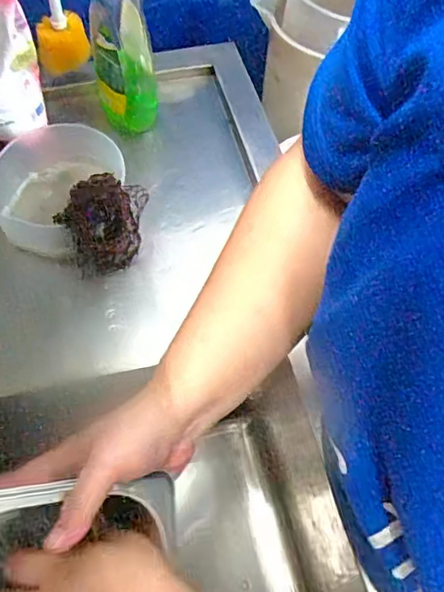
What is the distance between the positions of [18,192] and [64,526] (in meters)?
0.43

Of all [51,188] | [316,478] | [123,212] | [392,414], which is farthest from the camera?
[316,478]

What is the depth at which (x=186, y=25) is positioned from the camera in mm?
746

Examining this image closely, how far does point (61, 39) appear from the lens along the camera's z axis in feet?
2.13

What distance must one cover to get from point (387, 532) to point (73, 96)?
2.224 ft

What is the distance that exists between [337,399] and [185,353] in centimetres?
12.1

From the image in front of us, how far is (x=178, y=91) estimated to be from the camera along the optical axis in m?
0.76

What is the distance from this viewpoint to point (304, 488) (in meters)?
0.74

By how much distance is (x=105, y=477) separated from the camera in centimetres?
33.3

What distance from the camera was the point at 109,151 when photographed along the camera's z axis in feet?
2.09

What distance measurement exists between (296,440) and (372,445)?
477 mm

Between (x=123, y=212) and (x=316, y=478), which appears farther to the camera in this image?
(x=316, y=478)

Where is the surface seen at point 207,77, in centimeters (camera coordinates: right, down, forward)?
(-2.2, -32.4, 76.7)

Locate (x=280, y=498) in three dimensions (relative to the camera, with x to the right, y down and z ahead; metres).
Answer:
(0.078, 0.275, 0.753)

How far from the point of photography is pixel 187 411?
1.202 ft

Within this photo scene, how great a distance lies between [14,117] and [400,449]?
1.858 feet

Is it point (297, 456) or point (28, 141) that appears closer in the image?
point (28, 141)

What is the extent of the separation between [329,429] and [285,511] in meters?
0.50

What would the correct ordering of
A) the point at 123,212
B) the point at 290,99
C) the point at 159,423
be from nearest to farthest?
the point at 159,423 < the point at 123,212 < the point at 290,99

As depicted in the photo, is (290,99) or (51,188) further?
(290,99)

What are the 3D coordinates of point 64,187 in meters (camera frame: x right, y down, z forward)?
(-0.201, -0.139, 0.655)

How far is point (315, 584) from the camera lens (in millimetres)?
701

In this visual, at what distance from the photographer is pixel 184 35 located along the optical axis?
2.518 ft
